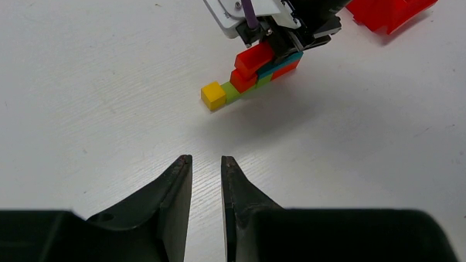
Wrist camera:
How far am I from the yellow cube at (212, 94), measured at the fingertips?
Around 25.9 cm
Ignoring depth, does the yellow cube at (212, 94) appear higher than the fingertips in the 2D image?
Yes
